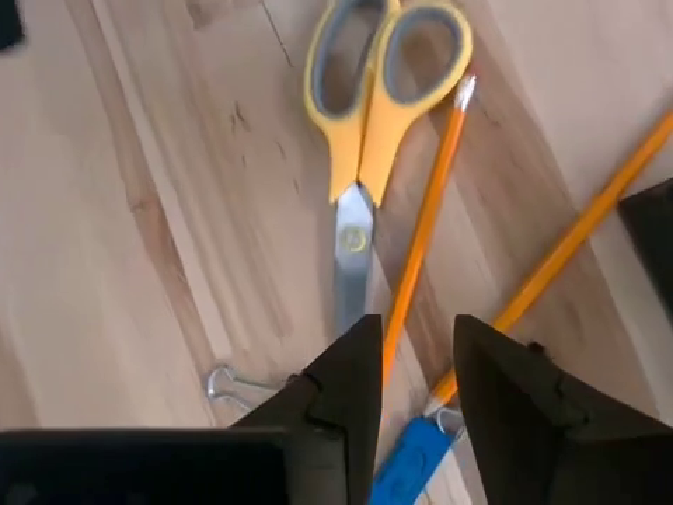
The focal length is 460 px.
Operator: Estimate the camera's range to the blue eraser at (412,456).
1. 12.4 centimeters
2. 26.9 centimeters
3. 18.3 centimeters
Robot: 3.
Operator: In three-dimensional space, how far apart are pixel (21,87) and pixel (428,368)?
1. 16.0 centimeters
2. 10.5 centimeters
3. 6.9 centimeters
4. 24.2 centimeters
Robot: 4.
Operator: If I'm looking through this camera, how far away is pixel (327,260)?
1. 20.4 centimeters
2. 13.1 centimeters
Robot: 1.
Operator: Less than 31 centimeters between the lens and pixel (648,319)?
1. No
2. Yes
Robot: 2.
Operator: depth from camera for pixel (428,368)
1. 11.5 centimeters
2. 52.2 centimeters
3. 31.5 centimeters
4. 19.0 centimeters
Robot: 4.
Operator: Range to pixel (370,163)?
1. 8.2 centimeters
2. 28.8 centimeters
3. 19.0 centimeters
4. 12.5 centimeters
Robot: 3.
